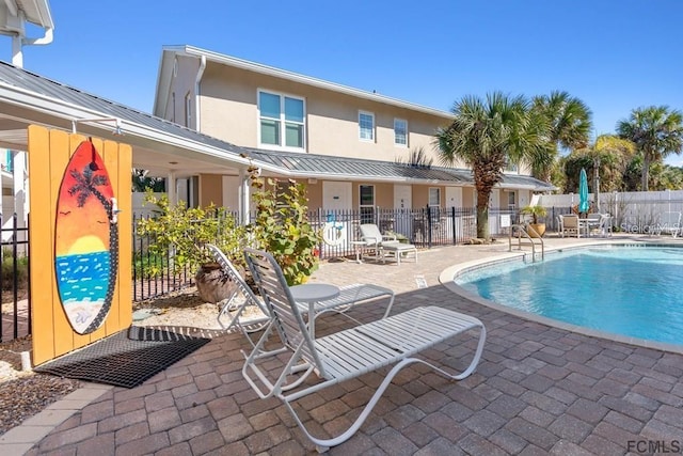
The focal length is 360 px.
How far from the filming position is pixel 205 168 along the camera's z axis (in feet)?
33.8

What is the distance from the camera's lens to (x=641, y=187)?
28.0 m

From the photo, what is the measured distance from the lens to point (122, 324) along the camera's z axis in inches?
179

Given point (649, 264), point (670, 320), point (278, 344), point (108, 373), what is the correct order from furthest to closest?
point (649, 264), point (670, 320), point (278, 344), point (108, 373)

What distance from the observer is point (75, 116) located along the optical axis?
13.0 feet

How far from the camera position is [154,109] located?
19969 millimetres

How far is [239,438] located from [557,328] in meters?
3.96

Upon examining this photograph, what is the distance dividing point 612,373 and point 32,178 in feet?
18.5

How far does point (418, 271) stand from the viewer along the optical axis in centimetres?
881

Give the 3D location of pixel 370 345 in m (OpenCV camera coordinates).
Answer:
(0.24, 0.96, 2.92)

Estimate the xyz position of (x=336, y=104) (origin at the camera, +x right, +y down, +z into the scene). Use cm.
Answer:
(-19, -494, 1431)

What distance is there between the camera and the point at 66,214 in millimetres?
3750

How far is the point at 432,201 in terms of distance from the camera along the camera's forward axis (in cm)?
1795

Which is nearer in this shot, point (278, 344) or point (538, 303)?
point (278, 344)

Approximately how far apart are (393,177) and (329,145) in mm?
2833

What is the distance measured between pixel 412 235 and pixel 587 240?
7507 millimetres

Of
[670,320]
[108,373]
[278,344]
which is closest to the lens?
[108,373]

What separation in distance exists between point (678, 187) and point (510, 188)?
2270 centimetres

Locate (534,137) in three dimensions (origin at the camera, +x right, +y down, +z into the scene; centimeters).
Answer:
(751, -354, 1398)

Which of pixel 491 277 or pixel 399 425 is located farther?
pixel 491 277

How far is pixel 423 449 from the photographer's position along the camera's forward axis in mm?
2283

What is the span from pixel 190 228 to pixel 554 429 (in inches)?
206

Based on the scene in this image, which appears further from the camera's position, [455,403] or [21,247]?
[21,247]
